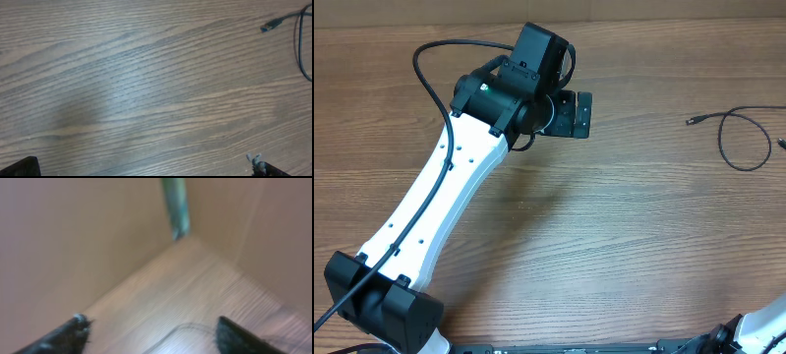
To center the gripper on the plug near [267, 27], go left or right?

Right.

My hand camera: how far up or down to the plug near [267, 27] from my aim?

Up 1.0 cm.

